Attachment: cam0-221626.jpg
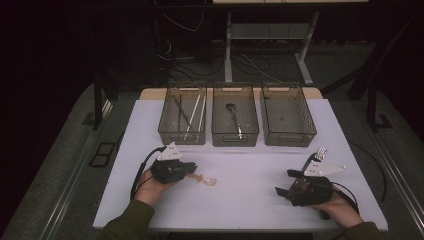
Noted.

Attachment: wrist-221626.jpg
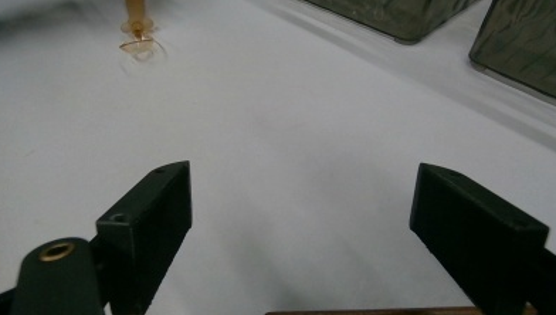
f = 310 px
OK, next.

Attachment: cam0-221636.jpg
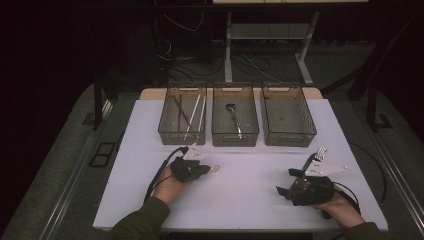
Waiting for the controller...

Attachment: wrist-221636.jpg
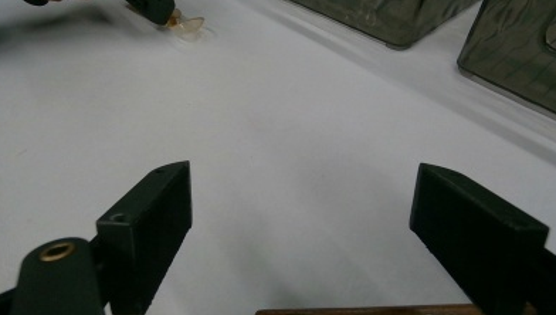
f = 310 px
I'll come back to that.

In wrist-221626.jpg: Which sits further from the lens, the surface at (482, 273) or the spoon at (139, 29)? spoon at (139, 29)
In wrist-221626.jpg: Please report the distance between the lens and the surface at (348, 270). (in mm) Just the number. 123
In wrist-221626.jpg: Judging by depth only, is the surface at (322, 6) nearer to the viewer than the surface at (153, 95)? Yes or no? No.
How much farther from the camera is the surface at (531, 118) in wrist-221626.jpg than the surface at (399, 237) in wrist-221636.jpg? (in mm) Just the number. 28
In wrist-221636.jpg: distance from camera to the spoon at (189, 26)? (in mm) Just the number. 268
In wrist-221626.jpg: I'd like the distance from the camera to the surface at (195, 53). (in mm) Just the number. 238
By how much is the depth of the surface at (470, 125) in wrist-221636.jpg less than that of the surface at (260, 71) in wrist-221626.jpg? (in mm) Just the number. 44
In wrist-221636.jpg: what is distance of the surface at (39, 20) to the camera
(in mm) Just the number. 308
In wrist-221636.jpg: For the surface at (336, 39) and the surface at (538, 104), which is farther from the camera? surface at (336, 39)
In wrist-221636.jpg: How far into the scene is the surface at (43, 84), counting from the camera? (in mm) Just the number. 235
